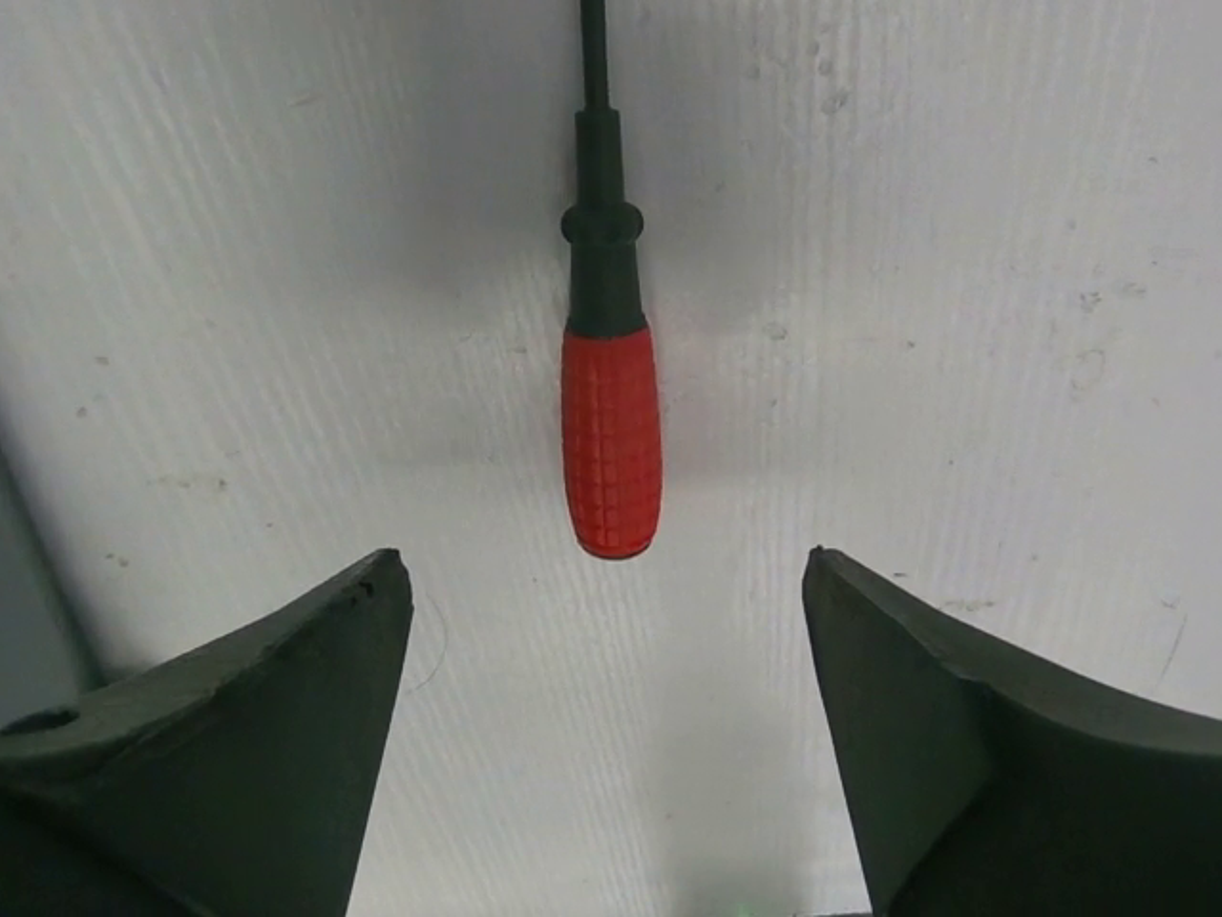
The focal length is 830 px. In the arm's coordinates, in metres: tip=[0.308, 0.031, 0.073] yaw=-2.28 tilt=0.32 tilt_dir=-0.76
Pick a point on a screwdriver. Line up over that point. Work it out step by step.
Screwdriver: pixel (611, 390)
Where the gripper would land: (608, 458)
Offset right in the picture ≈ 0.000 m
Offset up in the picture ≈ 0.015 m
Picture right, in the arm's axes = (cos(yaw), sin(yaw)) = (cos(-2.28), sin(-2.28)) = (-0.651, -0.759)
Picture up, in the arm's axes = (-sin(yaw), cos(yaw)) = (0.759, -0.651)
Move = offset right × picture right + offset up × picture up = 0.000 × (-0.651, -0.759) + 0.015 × (0.759, -0.651) = (0.011, -0.010) m
New position = tip + move = (0.308, 0.031) + (0.011, -0.010) = (0.319, 0.021) m
Length of the move = √(0.011² + (-0.010)²) = 0.015 m
Lined up before the move (within 0.02 m)? 0.015 < 0.02, so yes
